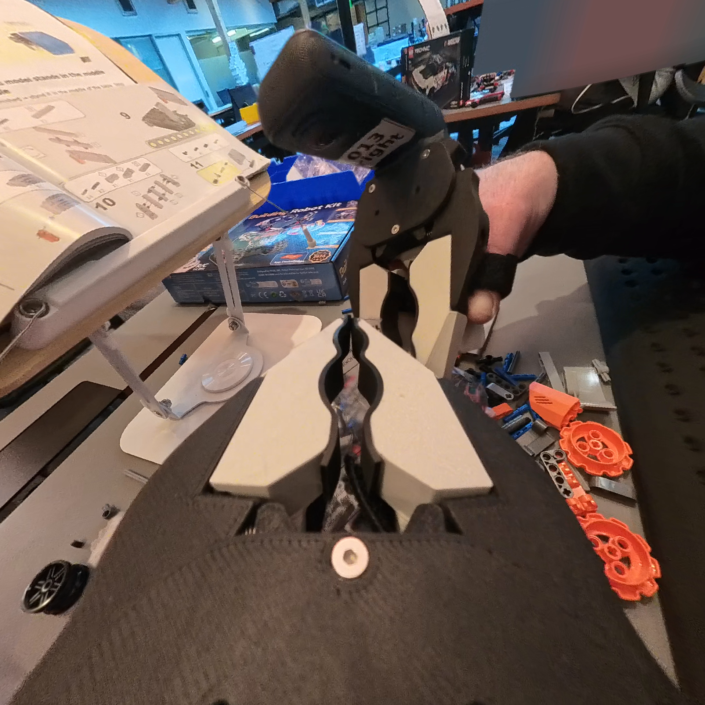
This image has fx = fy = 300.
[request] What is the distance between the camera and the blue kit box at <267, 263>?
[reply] It's 16.3 in away.
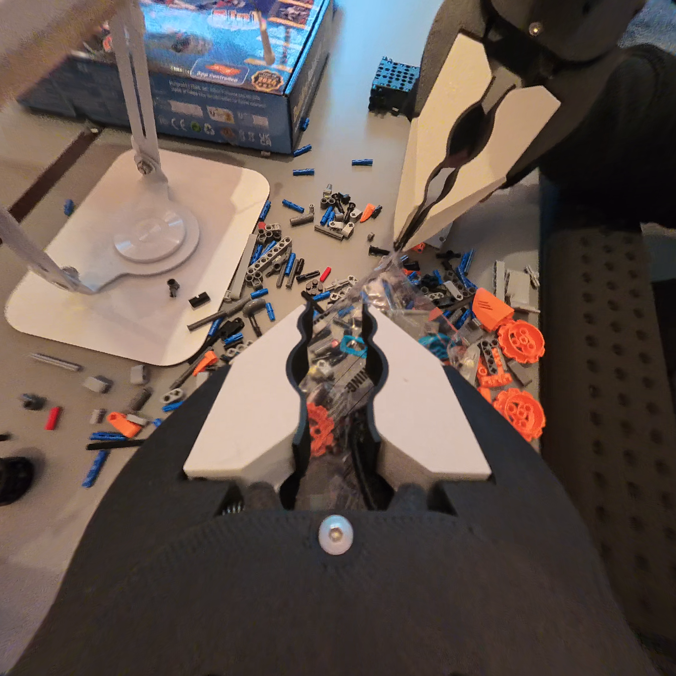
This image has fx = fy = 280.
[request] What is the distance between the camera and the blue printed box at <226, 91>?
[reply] It's 10.9 in away.
